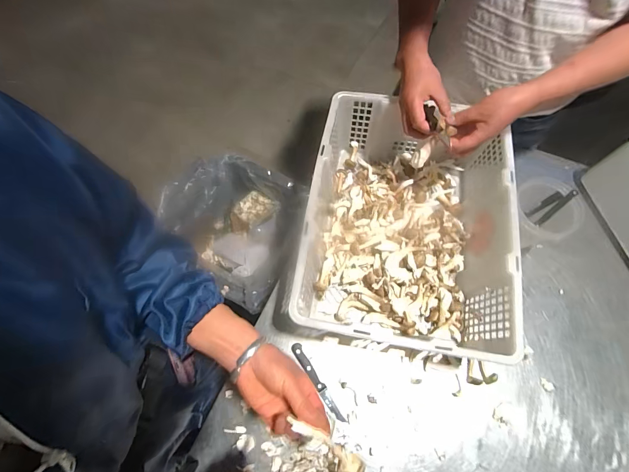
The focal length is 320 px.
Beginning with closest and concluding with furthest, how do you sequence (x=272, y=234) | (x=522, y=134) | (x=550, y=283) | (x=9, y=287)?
(x=9, y=287) < (x=550, y=283) < (x=522, y=134) < (x=272, y=234)

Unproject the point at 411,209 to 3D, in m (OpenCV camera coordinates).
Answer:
(0.214, -0.058, 0.695)

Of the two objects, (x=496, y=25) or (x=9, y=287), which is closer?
(x=9, y=287)

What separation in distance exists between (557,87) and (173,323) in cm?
67.1

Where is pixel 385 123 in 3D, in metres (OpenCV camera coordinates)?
(0.161, -0.254, 0.710)

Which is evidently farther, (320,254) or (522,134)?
(522,134)

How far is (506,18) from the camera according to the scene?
0.551 m

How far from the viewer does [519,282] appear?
1.672 ft

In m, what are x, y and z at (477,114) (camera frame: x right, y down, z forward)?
(0.277, -0.207, 0.537)

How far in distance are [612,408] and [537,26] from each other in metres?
0.710

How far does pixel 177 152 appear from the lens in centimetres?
182.2

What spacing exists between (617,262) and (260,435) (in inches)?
33.29

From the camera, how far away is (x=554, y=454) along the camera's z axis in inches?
22.18

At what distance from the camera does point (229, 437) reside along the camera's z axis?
1.845 feet

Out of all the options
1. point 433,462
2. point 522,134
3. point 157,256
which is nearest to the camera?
point 157,256

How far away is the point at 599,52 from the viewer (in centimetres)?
50.7

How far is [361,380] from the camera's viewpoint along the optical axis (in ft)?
1.959

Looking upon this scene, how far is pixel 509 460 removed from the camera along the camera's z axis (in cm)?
55.6

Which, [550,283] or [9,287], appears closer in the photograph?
[9,287]

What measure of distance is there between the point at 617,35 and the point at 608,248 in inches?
17.46

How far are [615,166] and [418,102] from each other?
0.506 metres

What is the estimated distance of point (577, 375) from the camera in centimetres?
61.3

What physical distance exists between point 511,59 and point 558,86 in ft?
0.403
